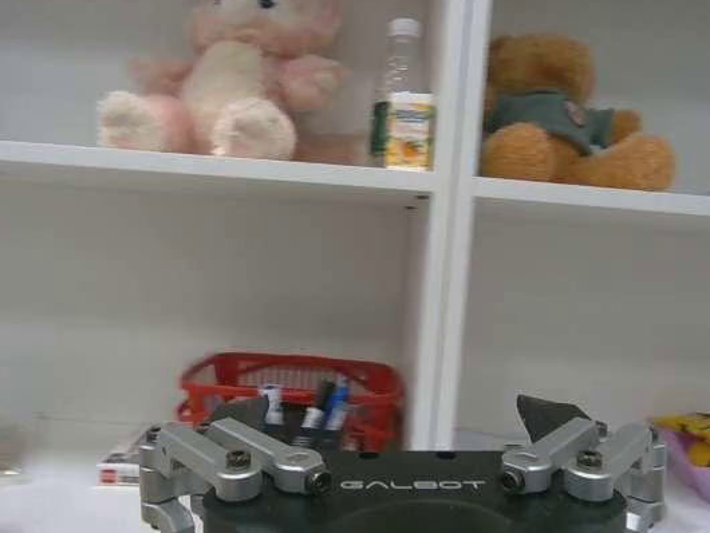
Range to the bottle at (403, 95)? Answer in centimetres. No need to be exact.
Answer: around 52 centimetres
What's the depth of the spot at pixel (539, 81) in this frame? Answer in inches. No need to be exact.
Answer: around 24 inches
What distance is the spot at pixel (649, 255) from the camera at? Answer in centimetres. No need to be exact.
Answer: around 72 centimetres
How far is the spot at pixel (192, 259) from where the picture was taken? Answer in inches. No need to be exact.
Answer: around 29 inches
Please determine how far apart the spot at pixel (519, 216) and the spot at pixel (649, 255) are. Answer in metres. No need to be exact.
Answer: around 0.23 metres
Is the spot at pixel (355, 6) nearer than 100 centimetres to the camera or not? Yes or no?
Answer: yes
